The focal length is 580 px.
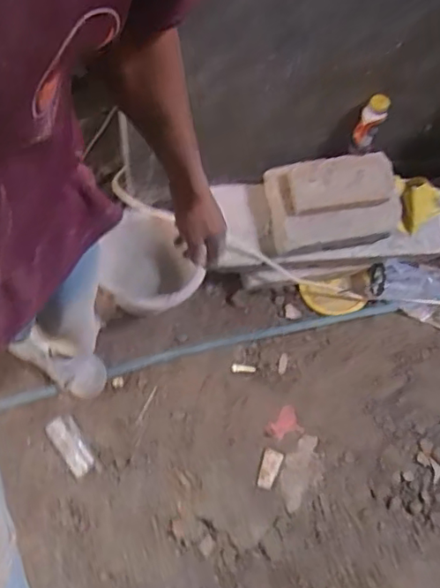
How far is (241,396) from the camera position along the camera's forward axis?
1.388m

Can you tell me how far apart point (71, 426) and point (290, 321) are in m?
0.610

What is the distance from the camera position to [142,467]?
126.8cm

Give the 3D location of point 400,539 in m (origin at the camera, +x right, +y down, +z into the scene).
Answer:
(0.402, 0.544, 1.266)

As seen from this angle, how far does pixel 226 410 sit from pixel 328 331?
356 millimetres

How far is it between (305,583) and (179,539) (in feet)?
0.920

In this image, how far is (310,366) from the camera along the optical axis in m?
1.457

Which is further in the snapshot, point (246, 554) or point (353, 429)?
point (353, 429)

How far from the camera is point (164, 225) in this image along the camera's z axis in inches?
58.03

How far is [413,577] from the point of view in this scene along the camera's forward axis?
123.4cm

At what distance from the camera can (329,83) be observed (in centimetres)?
126.4

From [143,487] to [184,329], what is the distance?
392 millimetres

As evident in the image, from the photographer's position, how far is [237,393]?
1.392 meters

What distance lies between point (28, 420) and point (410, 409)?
910 mm

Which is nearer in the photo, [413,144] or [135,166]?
[135,166]

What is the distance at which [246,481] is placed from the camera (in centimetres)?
127.6

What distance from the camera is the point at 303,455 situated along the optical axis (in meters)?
1.319

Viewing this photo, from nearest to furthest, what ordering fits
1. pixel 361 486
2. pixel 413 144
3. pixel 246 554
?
pixel 246 554
pixel 361 486
pixel 413 144

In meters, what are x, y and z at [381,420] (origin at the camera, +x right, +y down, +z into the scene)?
(0.391, 0.307, 1.385)

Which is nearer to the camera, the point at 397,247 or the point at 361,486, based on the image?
the point at 361,486

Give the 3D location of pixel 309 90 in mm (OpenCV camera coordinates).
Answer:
(196, -443, 1263)

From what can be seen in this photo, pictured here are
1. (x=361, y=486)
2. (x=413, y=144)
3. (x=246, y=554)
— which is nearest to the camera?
(x=246, y=554)

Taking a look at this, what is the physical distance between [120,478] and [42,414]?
0.772 feet
